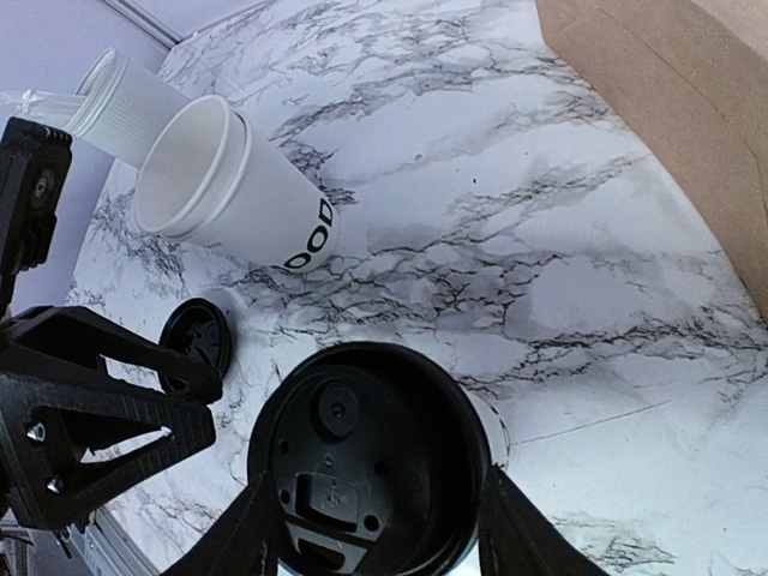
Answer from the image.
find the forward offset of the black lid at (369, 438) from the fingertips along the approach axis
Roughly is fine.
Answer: 0.02 m
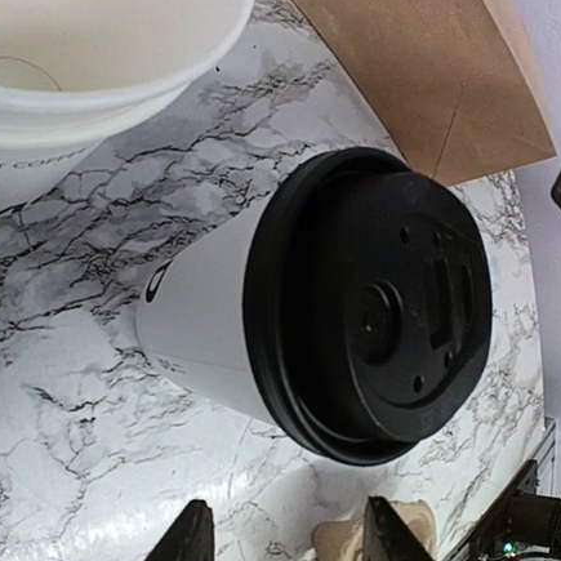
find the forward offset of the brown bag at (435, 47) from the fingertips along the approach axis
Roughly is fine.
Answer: 0.24 m
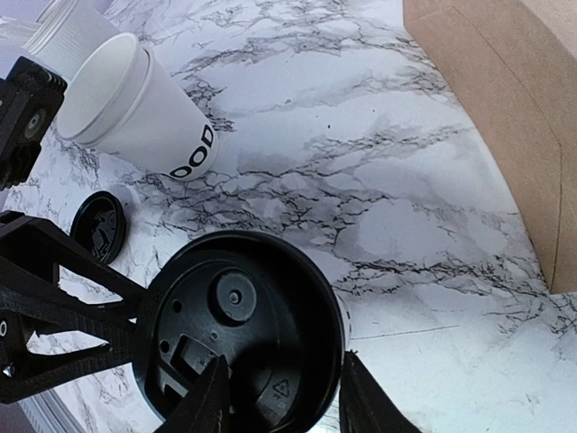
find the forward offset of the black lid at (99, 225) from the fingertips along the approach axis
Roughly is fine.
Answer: 0.22 m
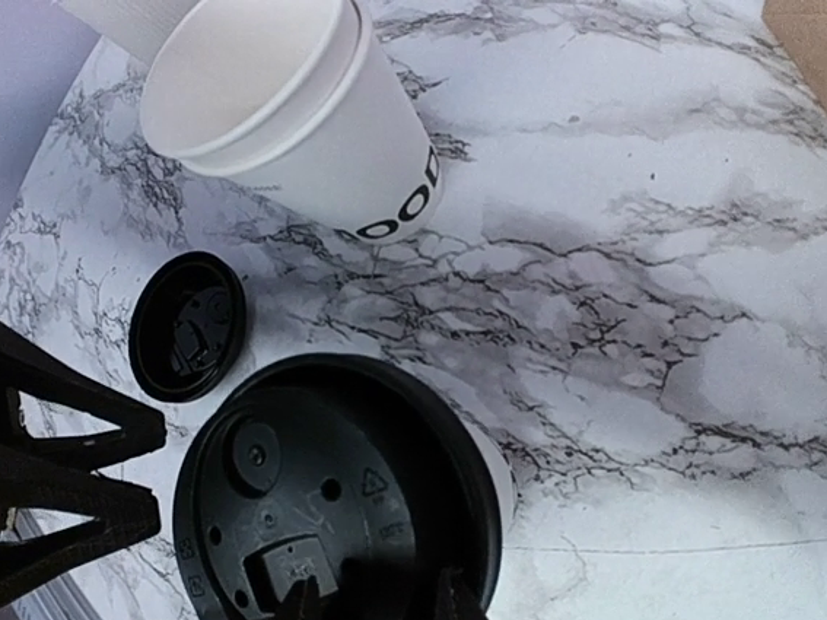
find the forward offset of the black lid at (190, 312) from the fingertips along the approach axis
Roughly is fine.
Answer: 0.22 m
